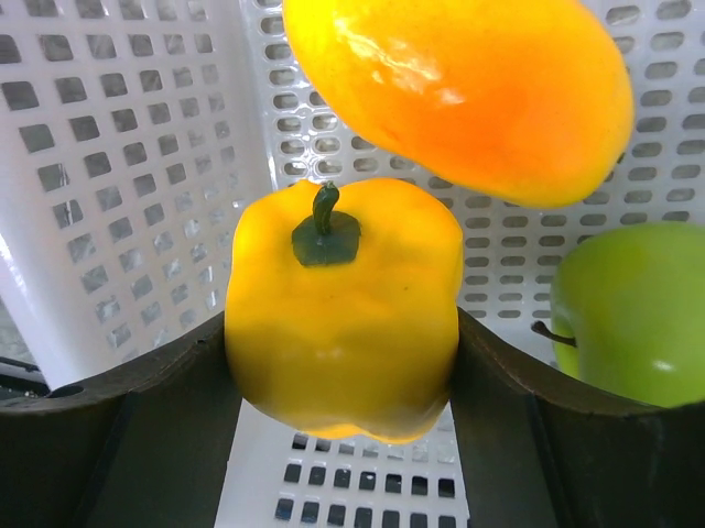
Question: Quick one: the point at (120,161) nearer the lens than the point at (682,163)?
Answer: Yes.

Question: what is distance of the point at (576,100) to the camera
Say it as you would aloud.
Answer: One hundred nineteen millimetres.

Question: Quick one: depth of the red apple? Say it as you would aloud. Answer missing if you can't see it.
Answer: missing

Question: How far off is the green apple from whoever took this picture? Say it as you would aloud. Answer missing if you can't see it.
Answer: One hundred thirty-one millimetres.

